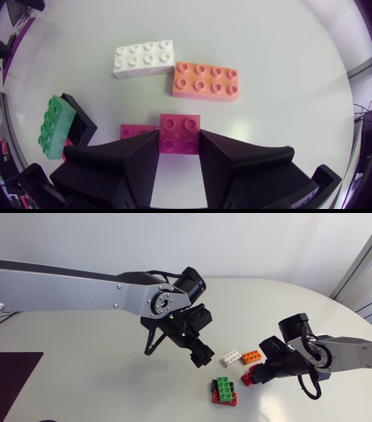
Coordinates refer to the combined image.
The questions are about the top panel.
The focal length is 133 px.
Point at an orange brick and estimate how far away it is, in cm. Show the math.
Pixel: (204, 81)
Opposite edges: (173, 78), (238, 85)
Size in pixels = √((238 − 173)² + (85 − 78)²) = 65 px
Actual size ≈ 6.1 cm
Depth = focal length × actual size / size in pixels = 133 × 6.1 / 65 = 12.5 cm
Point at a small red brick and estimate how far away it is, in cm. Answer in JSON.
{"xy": [179, 133], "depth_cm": 9.8}
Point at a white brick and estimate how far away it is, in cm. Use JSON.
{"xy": [143, 60], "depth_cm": 12.3}
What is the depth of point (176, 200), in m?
0.108
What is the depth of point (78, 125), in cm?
10.4
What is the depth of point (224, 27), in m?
0.161
